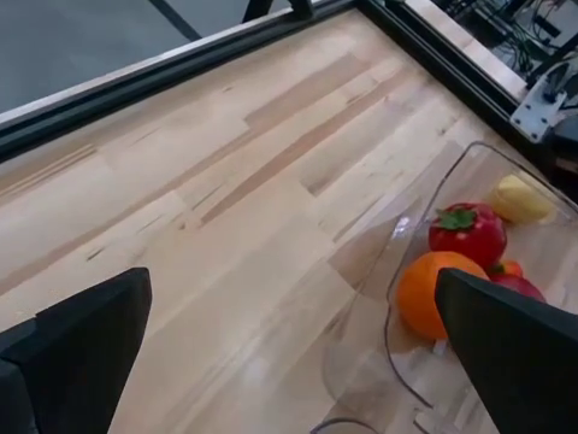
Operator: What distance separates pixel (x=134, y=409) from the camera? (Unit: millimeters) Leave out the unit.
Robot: 255
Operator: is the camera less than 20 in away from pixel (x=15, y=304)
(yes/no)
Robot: Yes
